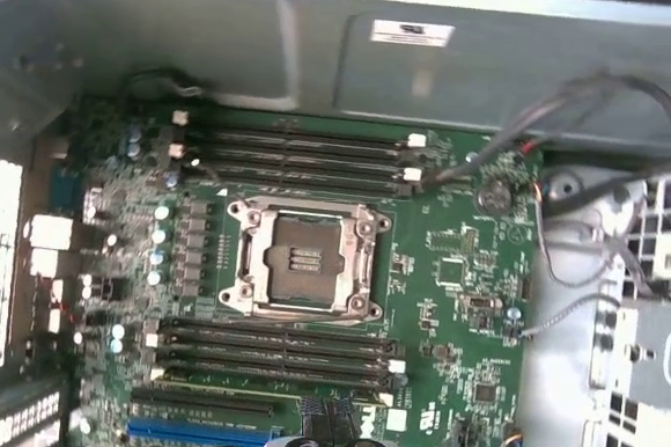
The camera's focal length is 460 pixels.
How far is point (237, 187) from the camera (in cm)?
29.0
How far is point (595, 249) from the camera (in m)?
0.301
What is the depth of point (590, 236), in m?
0.302
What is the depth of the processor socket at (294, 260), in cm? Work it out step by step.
Actual size ~ 8.4 cm
Edges: (237, 255), (372, 267)
Size in the image = sqrt((372 - 237)**2 + (267 - 255)**2) = 136 px
Depth = focal length * actual size / size in the image = 460 * 8.4 / 136 = 28.4 cm
